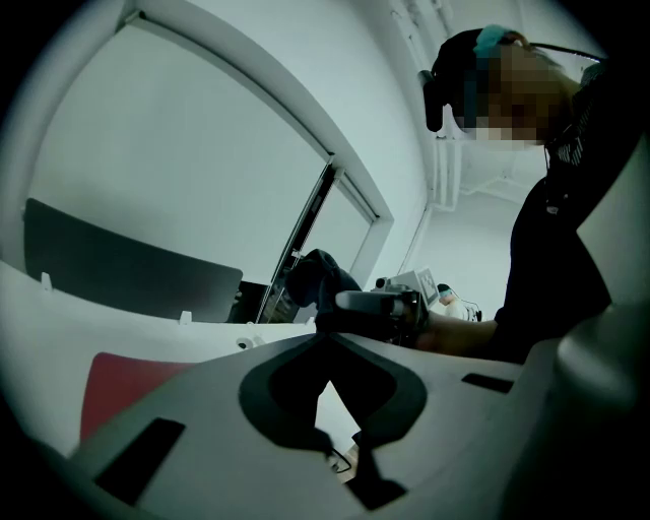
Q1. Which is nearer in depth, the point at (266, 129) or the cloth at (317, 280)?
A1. The cloth at (317, 280), I think.

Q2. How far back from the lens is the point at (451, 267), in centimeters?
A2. I'd say 199.8 centimeters.

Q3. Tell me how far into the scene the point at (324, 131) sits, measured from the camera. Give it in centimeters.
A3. Looks like 65.0 centimeters.

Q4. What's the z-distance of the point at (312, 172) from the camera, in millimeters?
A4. Close to 776 millimeters.

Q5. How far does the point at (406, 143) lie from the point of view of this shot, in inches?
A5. It's 44.6 inches away.

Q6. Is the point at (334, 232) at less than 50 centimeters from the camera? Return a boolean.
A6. false

